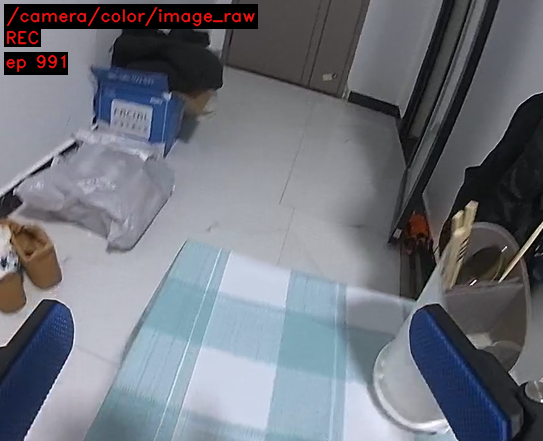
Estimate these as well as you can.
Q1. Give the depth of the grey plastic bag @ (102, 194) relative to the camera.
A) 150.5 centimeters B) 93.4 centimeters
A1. B

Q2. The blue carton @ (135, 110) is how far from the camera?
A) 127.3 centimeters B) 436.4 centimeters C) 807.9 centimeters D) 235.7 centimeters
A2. A

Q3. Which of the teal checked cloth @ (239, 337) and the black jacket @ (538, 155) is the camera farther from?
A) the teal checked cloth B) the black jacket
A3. B

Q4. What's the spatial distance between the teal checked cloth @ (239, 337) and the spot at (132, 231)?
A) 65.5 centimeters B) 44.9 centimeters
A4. A

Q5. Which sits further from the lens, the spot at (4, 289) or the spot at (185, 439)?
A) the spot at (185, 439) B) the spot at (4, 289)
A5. B

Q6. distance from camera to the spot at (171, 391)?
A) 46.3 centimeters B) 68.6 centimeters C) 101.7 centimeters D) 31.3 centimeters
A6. D

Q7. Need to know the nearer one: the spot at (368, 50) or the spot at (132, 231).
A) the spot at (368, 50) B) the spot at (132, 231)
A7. B

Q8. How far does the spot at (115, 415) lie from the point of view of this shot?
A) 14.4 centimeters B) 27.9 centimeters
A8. B

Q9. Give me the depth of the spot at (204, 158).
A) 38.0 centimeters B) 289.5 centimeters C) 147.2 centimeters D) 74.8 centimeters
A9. C

